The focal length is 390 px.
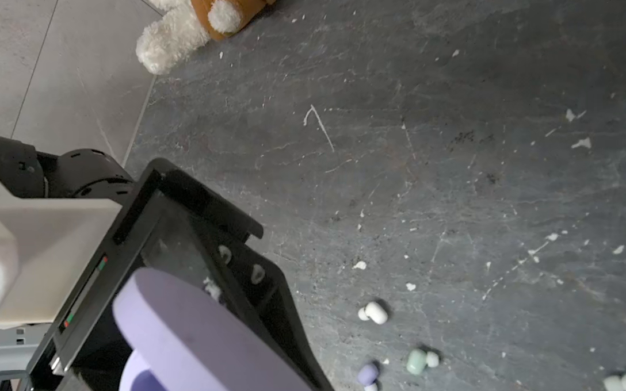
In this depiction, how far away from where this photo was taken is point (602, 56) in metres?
0.385

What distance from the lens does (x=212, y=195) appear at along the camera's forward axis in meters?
0.145

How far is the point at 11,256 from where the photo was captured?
77 millimetres

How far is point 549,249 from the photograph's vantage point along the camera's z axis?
0.366 m

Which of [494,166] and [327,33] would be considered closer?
[494,166]

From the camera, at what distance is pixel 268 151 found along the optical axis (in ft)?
1.700

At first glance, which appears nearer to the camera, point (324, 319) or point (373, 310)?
point (373, 310)

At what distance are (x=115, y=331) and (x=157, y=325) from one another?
0.071m

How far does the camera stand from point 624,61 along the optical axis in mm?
378

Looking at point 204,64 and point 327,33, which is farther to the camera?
point 204,64

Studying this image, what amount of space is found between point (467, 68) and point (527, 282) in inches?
7.62

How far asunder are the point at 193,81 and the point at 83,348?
1.873ft

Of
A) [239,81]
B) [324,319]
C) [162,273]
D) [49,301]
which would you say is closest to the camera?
[162,273]

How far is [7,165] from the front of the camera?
0.153 metres

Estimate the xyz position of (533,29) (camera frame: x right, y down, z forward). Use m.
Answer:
(0.184, -0.135, 0.413)

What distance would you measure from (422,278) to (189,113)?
42.2cm

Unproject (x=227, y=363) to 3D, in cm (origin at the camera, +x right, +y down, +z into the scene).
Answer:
(-1.6, 3.0, 7.1)

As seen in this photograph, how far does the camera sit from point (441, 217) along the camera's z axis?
0.407m

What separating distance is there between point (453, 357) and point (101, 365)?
0.326m

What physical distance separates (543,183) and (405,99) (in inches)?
5.66

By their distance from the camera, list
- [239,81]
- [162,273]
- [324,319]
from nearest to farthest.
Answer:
1. [162,273]
2. [324,319]
3. [239,81]

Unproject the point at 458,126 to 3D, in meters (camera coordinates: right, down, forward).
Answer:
(0.130, -0.059, 0.420)

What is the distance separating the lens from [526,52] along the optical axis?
410 millimetres
